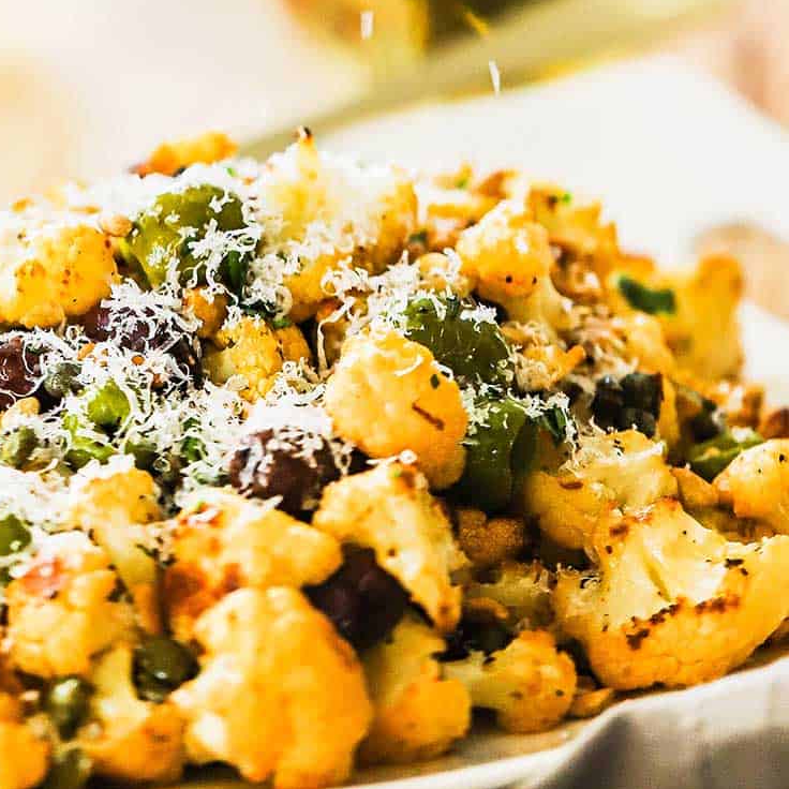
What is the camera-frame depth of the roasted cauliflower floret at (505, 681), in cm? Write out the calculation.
Opposite edges: (472, 708), (574, 662)
True span parallel to the image plane ≈ 1.8 cm
Span in pixels = √((574 - 472)² + (708 - 662)²) = 112 px
Focal length ≈ 4580 px
Depth = focal length · true span / span in pixels = 4580 · 1.8 / 112 = 73.6 cm
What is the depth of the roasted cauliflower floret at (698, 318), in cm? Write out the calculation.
Opposite edges: (708, 254), (708, 383)
True span parallel to the image plane ≈ 2.5 cm
Span in pixels = 383 - 254 = 129 px
Depth = focal length · true span / span in pixels = 4580 · 2.5 / 129 = 88.8 cm
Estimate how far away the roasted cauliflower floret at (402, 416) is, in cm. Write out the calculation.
Opposite edges: (328, 378), (465, 452)
True span parallel to the image plane ≈ 2.5 cm
Span in pixels = √((465 - 328)² + (452 - 378)²) = 156 px
Depth = focal length · true span / span in pixels = 4580 · 2.5 / 156 = 73.4 cm
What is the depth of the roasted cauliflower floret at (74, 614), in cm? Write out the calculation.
Opposite edges: (66, 534), (66, 678)
True span parallel to the image plane ≈ 2.3 cm
Span in pixels = 678 - 534 = 144 px
Depth = focal length · true span / span in pixels = 4580 · 2.3 / 144 = 73.2 cm
